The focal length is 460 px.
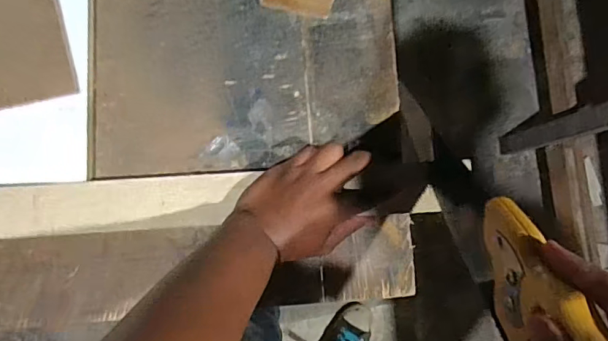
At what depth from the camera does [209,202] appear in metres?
0.447

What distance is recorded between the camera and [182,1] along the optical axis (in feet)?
1.593

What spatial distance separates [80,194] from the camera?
44.3cm

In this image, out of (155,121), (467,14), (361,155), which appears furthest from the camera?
(467,14)

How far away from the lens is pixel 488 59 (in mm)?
1244

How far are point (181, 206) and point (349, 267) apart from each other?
6.98 inches

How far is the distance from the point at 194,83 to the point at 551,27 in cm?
91.6

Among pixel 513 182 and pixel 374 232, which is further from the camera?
pixel 513 182

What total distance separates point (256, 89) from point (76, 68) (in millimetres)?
175

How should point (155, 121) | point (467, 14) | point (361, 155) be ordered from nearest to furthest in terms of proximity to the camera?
point (361, 155) → point (155, 121) → point (467, 14)

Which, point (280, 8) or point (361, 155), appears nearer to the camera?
point (361, 155)

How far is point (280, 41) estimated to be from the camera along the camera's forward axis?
18.85 inches

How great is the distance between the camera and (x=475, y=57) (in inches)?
49.46

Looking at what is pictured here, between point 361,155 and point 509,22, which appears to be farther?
point 509,22

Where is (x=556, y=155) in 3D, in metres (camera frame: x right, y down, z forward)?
(0.583, -0.033, 1.043)

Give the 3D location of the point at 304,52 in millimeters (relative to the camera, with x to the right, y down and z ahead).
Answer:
(0, -121, 477)

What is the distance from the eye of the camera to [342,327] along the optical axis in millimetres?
1186

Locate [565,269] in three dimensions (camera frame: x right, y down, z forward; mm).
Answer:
(144, 55, 246)

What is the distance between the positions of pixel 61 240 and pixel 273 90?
255 mm

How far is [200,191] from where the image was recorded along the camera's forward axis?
1.470ft

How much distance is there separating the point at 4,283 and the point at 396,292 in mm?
389

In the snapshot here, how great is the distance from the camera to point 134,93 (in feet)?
1.565

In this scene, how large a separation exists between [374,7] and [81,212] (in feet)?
1.167
